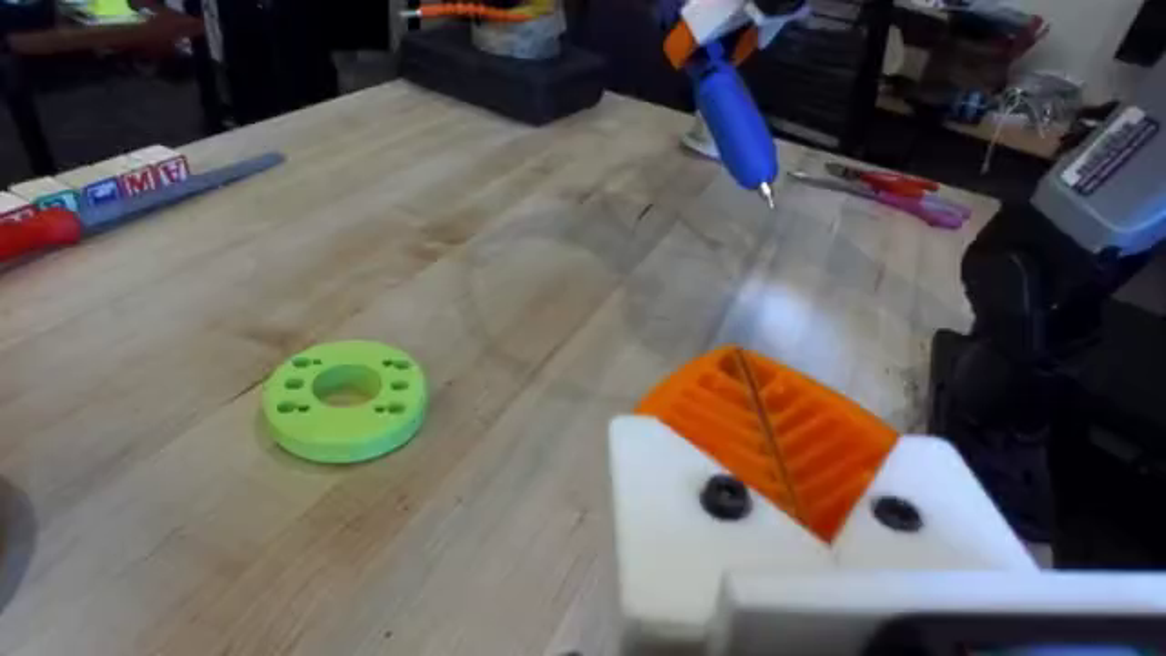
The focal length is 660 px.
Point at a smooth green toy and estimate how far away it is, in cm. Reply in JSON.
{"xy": [347, 398], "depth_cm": 39.4}
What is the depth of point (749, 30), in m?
0.522
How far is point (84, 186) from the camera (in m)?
0.508
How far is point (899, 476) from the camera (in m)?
0.119
